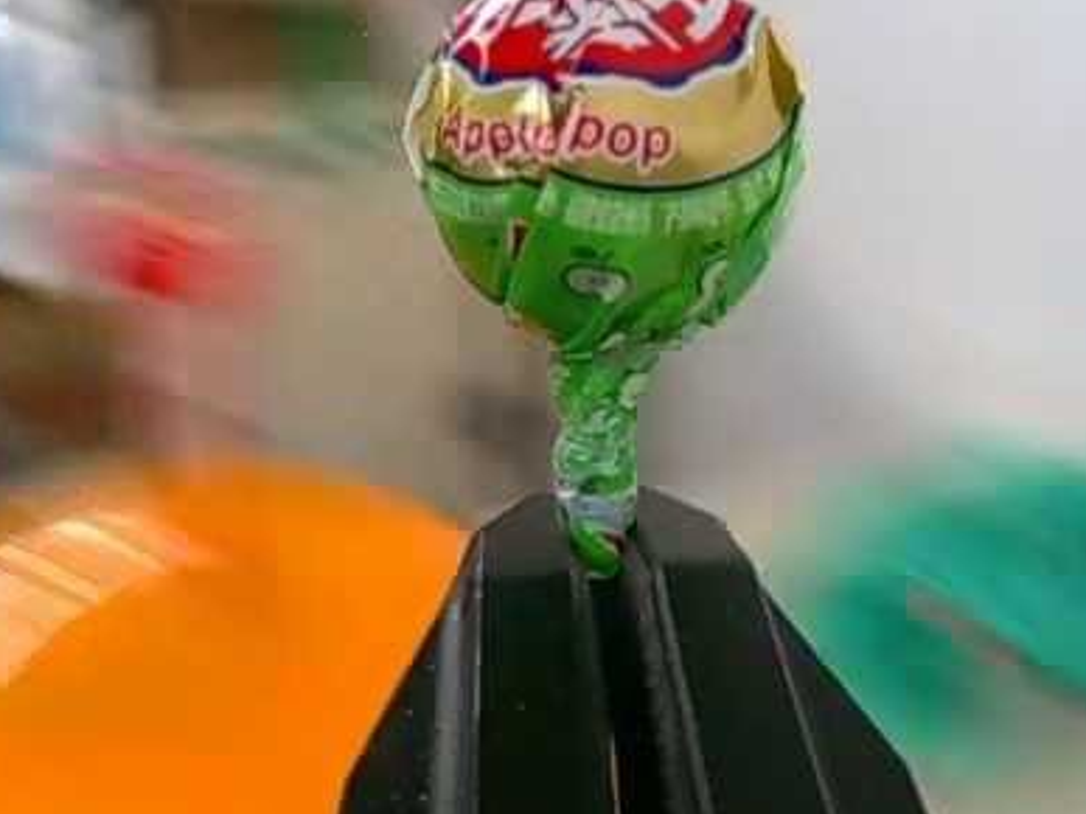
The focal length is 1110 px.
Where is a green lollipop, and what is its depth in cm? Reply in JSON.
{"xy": [604, 122], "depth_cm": 7.8}
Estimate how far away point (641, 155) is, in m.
0.078
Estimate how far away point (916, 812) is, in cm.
6.3
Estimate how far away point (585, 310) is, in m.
0.081
